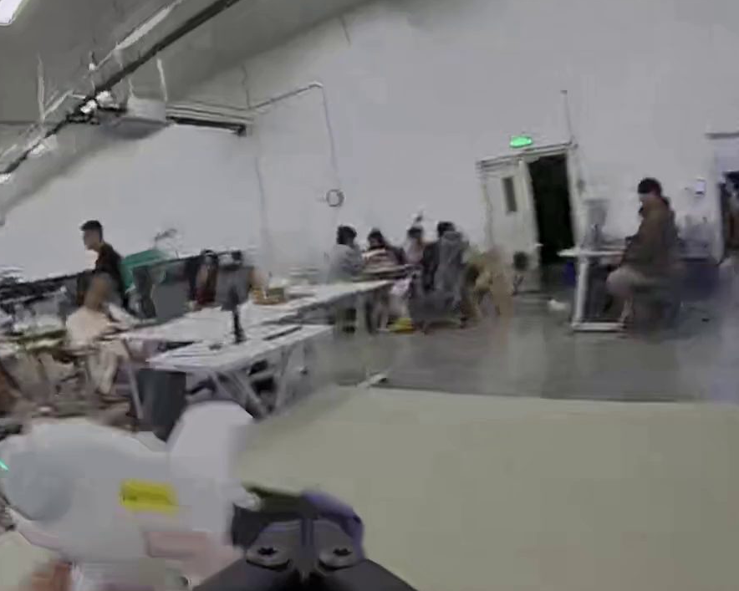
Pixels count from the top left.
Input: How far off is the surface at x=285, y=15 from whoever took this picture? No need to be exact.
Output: Around 753 centimetres.
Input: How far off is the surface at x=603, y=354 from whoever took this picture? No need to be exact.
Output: Around 362 centimetres.
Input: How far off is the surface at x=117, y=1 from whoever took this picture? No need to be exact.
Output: Around 556 centimetres.
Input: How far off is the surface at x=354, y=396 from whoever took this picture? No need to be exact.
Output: Around 172 centimetres.
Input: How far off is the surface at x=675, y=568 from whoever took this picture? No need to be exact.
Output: Around 59 centimetres.
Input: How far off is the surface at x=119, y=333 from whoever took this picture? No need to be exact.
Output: Around 239 centimetres.
